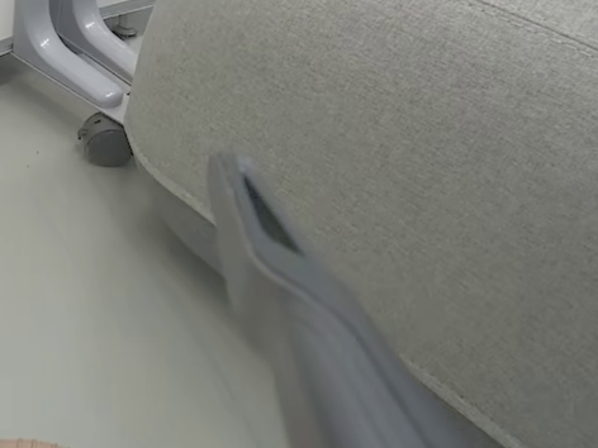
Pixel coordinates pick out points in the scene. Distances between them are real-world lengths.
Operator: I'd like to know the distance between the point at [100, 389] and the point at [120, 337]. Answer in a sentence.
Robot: They're about 5.1 cm apart.
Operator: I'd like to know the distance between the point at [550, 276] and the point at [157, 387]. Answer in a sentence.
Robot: They're about 29.1 cm apart.
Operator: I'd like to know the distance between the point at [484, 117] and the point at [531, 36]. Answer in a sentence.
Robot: They're about 4.6 cm apart.
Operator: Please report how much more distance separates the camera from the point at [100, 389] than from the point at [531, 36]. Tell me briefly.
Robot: Estimated 14.2 cm.
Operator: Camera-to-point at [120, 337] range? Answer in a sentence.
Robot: The depth is 52.2 cm.
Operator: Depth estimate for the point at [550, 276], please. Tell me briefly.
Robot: Approximately 36.5 cm.
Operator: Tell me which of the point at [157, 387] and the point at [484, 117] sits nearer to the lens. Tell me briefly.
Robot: The point at [484, 117].
